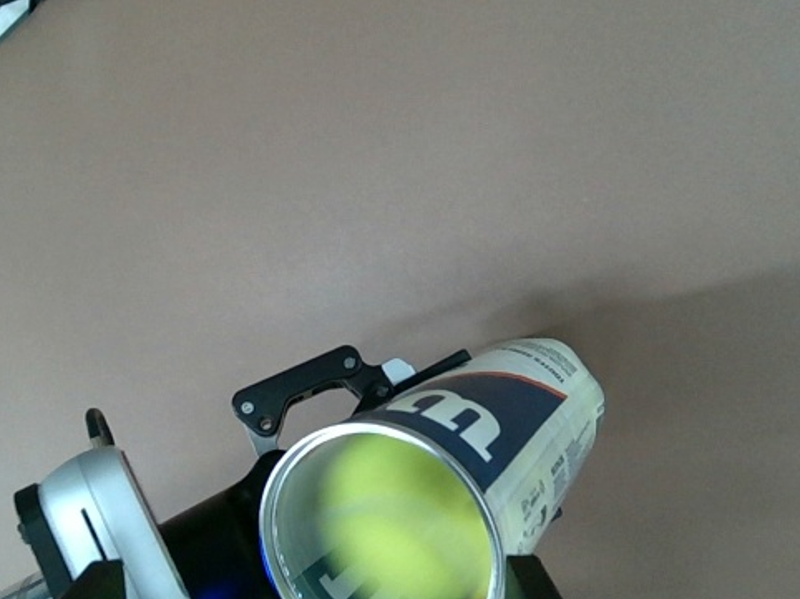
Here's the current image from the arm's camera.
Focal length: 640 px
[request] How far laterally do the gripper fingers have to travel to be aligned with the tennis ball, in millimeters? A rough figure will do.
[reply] right 23
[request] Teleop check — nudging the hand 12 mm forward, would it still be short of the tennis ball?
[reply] Yes
